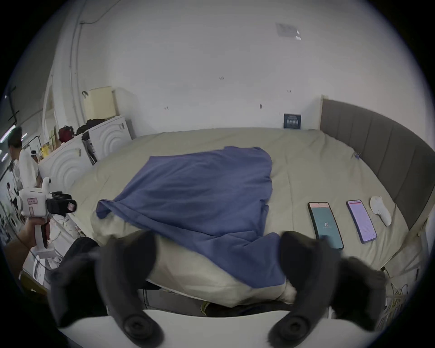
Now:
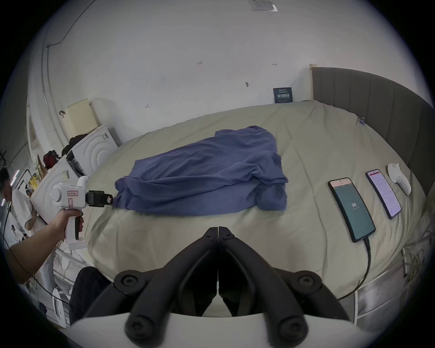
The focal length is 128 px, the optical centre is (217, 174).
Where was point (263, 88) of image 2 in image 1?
[274, 112]
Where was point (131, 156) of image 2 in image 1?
[146, 151]
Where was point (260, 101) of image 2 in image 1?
[270, 123]
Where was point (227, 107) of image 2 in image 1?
[239, 124]
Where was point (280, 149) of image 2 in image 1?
[274, 171]
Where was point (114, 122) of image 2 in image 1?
[132, 114]
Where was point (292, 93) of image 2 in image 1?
[301, 120]
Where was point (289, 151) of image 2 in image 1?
[282, 173]
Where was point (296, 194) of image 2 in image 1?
[277, 208]
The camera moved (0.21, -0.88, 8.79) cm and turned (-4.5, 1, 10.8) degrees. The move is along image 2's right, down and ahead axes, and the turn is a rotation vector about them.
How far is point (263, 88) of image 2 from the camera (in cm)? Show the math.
In image 1: (274, 112)
Lens distortion: too large to triangulate
Depth by eye ≈ 89.1 cm
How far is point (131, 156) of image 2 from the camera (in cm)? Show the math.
In image 1: (146, 151)
Lens distortion: too large to triangulate
Depth by eye ≈ 71.1 cm
